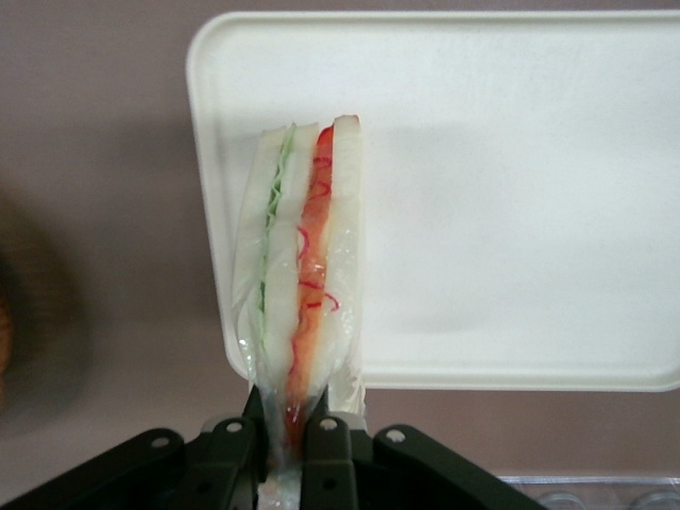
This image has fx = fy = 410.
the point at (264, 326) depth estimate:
5.8 in
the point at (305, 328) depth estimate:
5.8 in
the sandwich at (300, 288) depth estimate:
6.0 in
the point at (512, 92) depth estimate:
10.1 in
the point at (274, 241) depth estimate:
6.4 in
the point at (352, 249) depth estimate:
6.4 in
